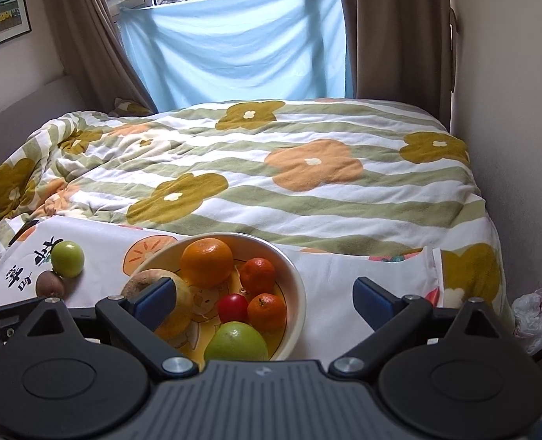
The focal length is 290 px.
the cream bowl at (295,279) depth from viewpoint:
0.280 meters.
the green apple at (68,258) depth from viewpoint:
0.340 meters.
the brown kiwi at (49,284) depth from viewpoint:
0.310 meters.
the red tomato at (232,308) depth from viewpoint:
0.272 meters.
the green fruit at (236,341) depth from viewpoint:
0.217 meters.
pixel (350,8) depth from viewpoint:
1.045 meters.
